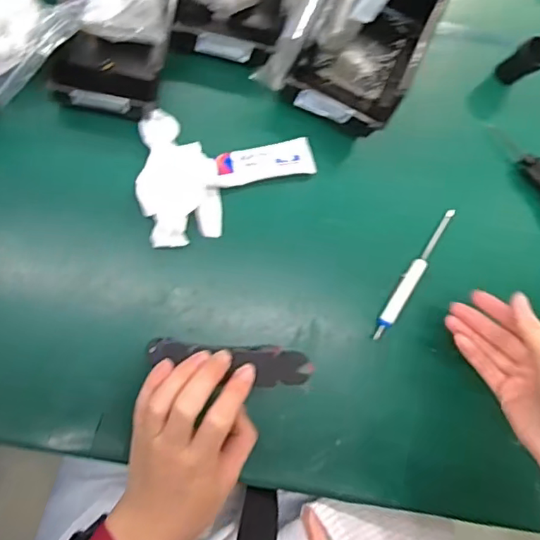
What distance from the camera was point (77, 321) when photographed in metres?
0.50

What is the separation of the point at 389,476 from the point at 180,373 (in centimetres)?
23.3

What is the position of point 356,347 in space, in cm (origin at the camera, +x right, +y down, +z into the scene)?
(7.5, 6.8, 54.0)

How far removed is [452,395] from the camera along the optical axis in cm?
54.3

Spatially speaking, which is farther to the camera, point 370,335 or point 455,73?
point 455,73

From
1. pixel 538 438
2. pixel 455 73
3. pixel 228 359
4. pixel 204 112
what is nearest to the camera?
pixel 228 359

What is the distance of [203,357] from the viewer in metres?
0.40

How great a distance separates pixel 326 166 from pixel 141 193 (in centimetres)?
18.9

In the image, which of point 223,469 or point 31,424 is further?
point 31,424

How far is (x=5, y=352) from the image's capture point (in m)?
0.50

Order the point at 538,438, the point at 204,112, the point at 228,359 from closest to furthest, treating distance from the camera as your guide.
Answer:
1. the point at 228,359
2. the point at 538,438
3. the point at 204,112

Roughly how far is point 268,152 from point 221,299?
150mm

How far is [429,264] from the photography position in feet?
1.84

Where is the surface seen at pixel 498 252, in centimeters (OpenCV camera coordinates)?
(21.9, -2.3, 58.4)

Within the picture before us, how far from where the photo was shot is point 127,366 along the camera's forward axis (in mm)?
492

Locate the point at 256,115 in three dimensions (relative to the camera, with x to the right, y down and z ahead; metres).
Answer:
(-0.014, -0.159, 0.540)

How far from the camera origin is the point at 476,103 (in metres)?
0.60

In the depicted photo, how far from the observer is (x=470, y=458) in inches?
20.99

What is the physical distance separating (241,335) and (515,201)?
1.016 feet

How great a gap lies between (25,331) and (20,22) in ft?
0.97

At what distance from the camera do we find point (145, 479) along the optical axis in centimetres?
41.1

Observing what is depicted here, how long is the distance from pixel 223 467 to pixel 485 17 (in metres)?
0.55

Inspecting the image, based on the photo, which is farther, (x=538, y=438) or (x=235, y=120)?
(x=235, y=120)
